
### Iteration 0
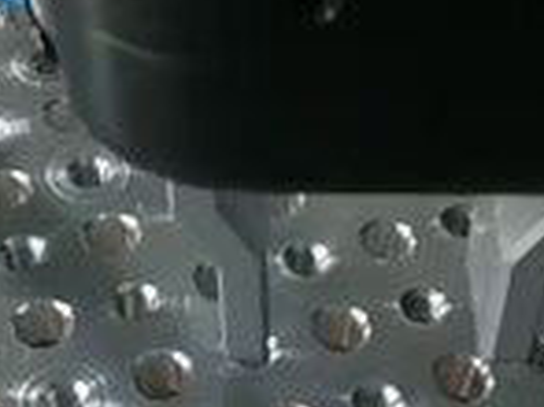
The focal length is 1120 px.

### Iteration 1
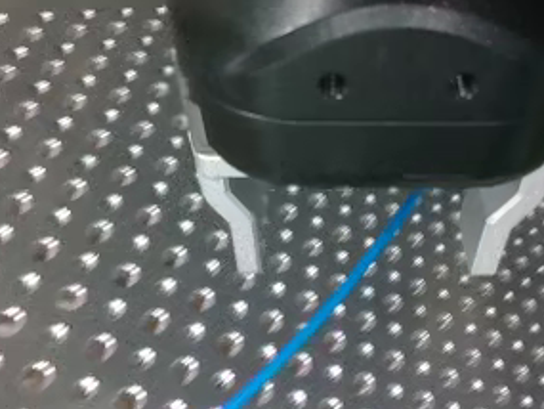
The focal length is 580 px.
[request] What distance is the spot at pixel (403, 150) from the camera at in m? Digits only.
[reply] 0.086
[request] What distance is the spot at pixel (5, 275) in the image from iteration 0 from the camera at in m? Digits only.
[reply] 0.173
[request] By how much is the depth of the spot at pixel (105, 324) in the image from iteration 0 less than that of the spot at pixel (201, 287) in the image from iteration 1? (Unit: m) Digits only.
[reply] 0.052
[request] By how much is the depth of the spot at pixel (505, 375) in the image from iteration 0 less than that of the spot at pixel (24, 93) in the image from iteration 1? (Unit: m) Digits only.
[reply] 0.075
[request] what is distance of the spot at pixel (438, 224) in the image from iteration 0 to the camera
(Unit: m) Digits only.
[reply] 0.186
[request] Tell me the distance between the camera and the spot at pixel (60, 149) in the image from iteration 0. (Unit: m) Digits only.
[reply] 0.191
